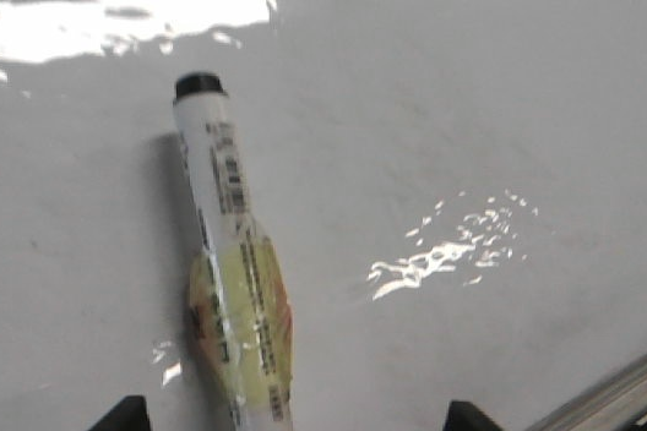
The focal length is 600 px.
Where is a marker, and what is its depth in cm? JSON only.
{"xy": [234, 307], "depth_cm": 15.1}
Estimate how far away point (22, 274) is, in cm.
15.1
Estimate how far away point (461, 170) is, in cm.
22.4
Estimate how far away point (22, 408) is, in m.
0.147
